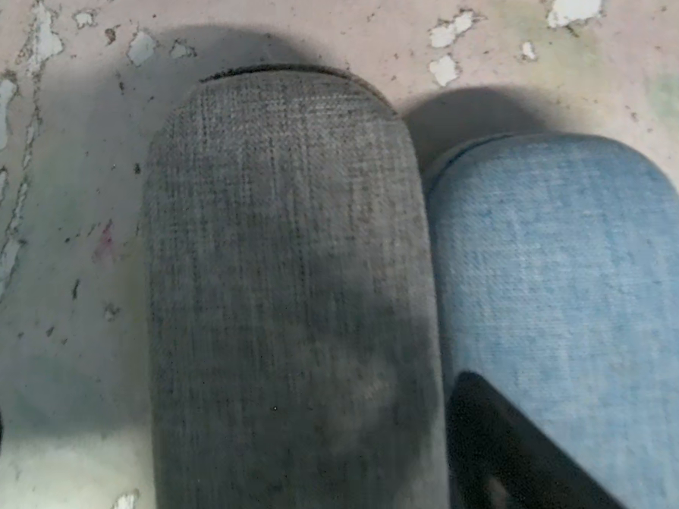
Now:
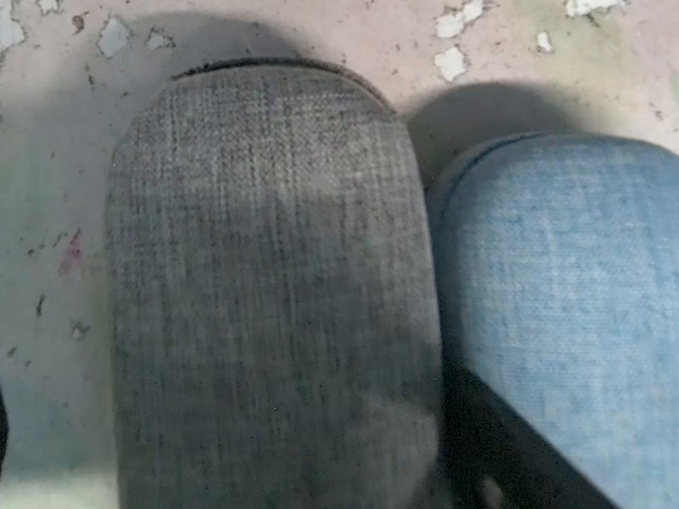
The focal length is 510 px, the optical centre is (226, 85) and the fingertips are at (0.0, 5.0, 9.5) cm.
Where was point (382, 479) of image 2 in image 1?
[384, 431]
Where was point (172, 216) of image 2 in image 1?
[202, 199]
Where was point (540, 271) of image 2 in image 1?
[509, 258]
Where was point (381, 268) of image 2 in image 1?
[384, 247]
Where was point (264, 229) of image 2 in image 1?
[282, 211]
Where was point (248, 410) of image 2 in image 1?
[267, 368]
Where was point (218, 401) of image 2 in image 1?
[241, 360]
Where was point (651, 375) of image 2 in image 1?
[611, 345]
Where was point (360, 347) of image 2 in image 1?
[366, 314]
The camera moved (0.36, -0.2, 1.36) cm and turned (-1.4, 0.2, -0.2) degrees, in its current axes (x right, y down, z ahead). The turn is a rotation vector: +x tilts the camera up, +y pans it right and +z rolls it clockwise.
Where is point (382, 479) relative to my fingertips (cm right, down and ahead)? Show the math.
Match in image 1: (384, 431)
Lens distortion: small
Corrected for the turn = (384, 431) rotated by (1.4, -0.2, 0.2) degrees = (378, 413)
Parallax in y = 413 − 479 = -66 px
Pixels from centre = 413 − 85 = 328 px
Depth = (focal length × move down − pixels from centre × move ahead) / parallax = (510 × (-0.2) − 328 × 1.36) / (-66) = (-102 − 446.08) / (-66) = -548.08 / (-66) = 8.3 cm
Right of the camera ≈ 2.6 cm
Down from the camera ≈ 6.0 cm
From the fingertips = (right, down, depth) − fingertips = (2.6, 6.0, 8.3) − (0.0, 5.0, 9.5) = (2.6, 1.0, -1.2) cm
Would closing now pinch that exact spot? maybe
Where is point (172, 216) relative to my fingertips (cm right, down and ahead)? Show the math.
Match in image 1: (202, 199)
Lens distortion: small
Corrected for the turn = (202, 199) rotated by (1.4, -0.2, 0.2) degrees = (200, 186)
Parallax in y = 186 − 216 = -30 px
Pixels from centre = 186 − 85 = 101 px
Depth = (focal length × move down − pixels from centre × move ahead) / parallax = (510 × (-0.2) − 101 × 1.36) / (-30) = (-102 − 137.36) / (-30) = -239.36 / (-30) = 8.0 cm
Right of the camera ≈ -0.8 cm
Down from the camera ≈ 1.9 cm
From the fingertips = (right, down, depth) − fingertips = (-0.8, 1.9, 8.0) − (0.0, 5.0, 9.5) = (-0.8, -3.1, -1.5) cm
Would closing now pinch that exact spot? no
